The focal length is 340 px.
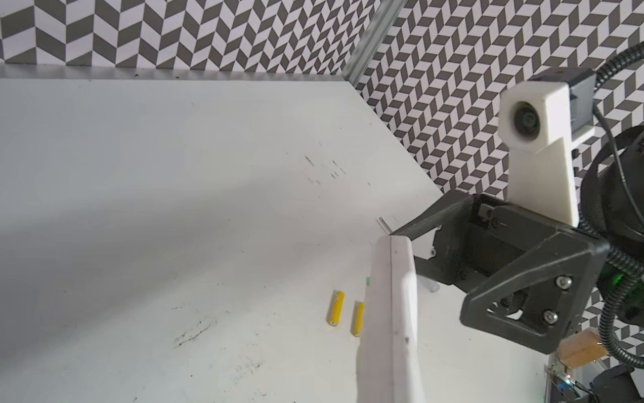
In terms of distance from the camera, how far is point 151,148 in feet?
1.402

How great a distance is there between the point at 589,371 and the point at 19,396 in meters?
0.867

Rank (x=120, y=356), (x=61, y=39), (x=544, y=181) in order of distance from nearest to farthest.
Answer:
(x=544, y=181)
(x=120, y=356)
(x=61, y=39)

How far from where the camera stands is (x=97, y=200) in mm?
358

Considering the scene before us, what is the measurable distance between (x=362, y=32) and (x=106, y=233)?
0.655 m

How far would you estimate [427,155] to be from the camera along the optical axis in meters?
0.817

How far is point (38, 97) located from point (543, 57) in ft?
2.462

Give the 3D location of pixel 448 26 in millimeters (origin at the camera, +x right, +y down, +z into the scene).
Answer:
(270, -335, 725)

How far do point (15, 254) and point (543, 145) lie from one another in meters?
0.376

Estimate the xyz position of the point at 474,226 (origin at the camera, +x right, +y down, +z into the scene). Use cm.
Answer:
(11.2, 1.6, 23.3)

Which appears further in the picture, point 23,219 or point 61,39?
point 61,39

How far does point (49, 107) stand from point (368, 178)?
0.414 meters

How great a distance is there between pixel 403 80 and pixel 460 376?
616 millimetres

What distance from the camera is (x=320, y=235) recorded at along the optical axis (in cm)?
47.1

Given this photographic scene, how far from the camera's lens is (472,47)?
0.707 m

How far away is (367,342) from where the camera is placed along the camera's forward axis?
0.226 ft

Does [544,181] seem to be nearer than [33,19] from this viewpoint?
Yes

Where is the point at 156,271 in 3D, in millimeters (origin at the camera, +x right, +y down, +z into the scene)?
(-146, 63, 336)

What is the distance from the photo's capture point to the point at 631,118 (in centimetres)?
56.7

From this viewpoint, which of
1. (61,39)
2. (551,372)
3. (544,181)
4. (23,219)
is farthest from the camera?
(551,372)

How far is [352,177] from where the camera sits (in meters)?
0.600

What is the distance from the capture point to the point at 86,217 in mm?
342

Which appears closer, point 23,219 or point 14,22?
point 23,219
